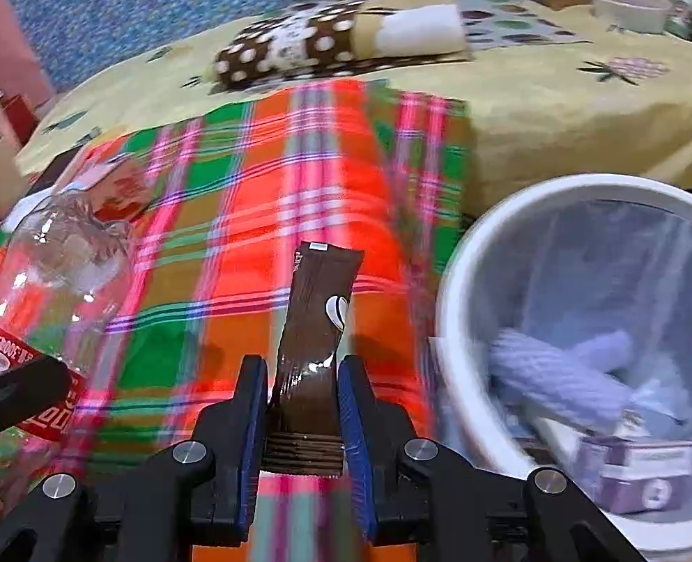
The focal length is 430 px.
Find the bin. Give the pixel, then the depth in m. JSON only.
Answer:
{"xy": [474, 248], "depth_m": 0.239}

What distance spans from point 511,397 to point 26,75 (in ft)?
5.92

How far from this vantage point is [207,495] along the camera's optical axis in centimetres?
6.9

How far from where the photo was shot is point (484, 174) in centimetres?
55.4

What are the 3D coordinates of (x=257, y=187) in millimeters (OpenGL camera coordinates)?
(-67, 71, -317)

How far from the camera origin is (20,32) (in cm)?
104.2

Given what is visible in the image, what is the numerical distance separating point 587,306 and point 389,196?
184mm

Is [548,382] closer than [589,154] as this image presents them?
Yes

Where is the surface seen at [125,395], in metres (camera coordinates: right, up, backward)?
(-0.121, -0.065, -0.210)

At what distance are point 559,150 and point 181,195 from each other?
1.602 ft

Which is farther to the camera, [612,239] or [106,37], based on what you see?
[106,37]

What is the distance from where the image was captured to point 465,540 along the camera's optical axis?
0.189 feet

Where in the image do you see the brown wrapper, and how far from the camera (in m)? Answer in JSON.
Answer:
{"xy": [318, 317], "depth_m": 0.137}

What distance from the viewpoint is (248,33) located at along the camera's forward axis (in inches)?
29.70

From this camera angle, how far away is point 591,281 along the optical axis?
29.7cm

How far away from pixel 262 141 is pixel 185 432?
27.4cm

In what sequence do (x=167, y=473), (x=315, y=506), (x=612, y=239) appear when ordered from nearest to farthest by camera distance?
1. (x=167, y=473)
2. (x=315, y=506)
3. (x=612, y=239)

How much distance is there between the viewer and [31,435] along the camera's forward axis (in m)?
0.12

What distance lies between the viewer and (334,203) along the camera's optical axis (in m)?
0.28
